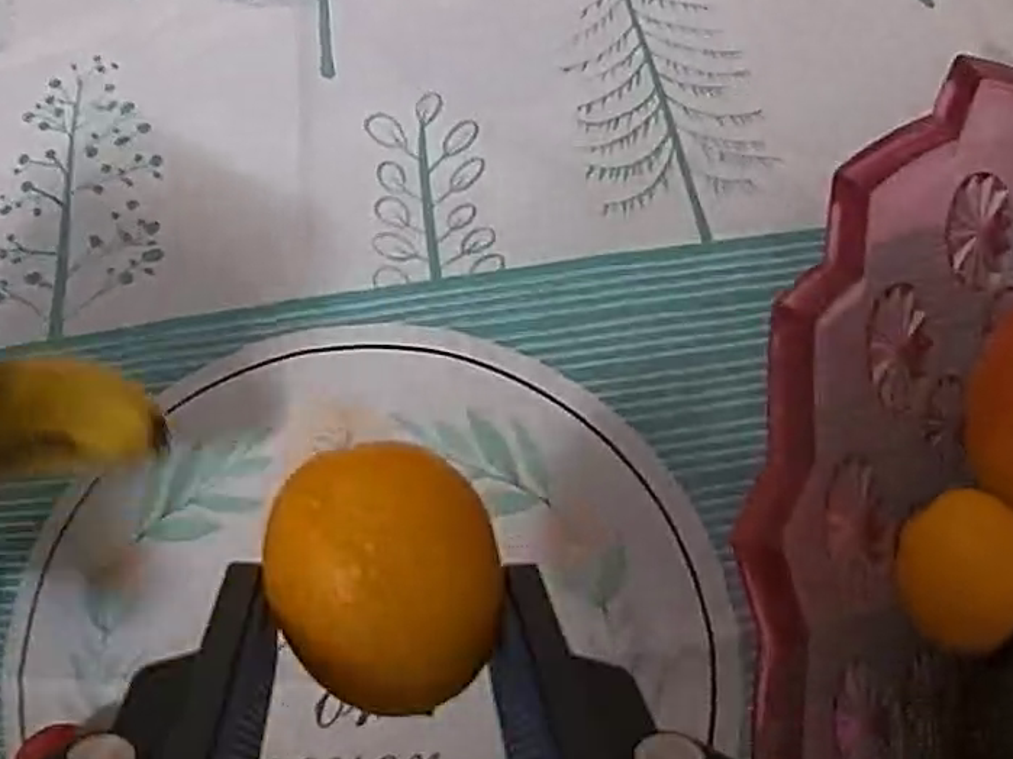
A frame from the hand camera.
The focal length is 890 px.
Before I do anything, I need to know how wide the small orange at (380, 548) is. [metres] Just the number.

0.031

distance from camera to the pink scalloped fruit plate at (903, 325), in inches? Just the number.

6.8

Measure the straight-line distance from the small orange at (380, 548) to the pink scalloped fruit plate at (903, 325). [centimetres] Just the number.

13.8

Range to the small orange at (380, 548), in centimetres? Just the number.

10.9

